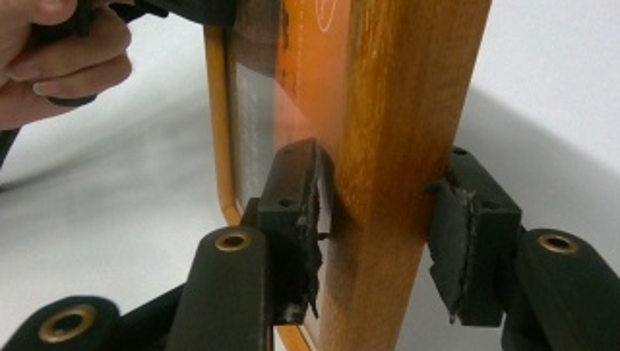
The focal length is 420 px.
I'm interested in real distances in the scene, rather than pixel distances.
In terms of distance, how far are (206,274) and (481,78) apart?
22.9 centimetres

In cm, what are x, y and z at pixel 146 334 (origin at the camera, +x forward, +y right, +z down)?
(6.7, -2.5, 2.5)

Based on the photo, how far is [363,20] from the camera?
64mm

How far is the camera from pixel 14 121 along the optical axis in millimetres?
228

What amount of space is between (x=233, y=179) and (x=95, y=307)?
0.556ft

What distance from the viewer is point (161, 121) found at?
33.3 cm

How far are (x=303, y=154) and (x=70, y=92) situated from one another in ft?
0.568

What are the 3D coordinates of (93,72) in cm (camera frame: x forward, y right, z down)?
(21.4, -10.8, -5.2)

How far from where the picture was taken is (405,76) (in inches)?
2.60

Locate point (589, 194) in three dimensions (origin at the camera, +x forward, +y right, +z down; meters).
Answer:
(0.179, 0.123, 0.009)

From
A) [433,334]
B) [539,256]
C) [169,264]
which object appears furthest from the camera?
[169,264]

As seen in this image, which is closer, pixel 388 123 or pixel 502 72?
pixel 388 123

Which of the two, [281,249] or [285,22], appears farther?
[285,22]

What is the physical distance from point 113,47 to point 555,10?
265mm

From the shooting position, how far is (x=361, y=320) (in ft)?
0.321

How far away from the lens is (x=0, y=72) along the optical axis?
0.657 ft

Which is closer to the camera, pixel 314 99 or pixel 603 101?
pixel 314 99

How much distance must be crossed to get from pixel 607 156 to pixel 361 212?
167mm

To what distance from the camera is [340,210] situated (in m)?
0.086

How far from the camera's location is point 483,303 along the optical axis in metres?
0.077

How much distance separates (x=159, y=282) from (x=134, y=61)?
0.270 meters

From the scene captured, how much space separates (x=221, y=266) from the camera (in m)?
0.065

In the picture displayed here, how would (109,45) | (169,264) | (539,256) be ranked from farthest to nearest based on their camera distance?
1. (169,264)
2. (109,45)
3. (539,256)
